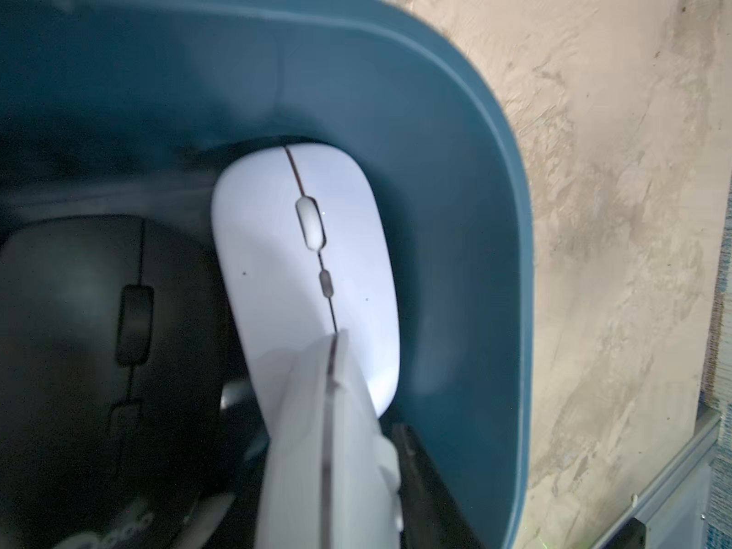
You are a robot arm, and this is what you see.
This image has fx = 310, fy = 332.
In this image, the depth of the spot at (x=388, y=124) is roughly 3.0 in.
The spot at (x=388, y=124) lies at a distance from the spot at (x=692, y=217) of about 13.6 in.
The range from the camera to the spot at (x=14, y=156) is 2.7 in.
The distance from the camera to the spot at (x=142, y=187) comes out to 3.3 in.
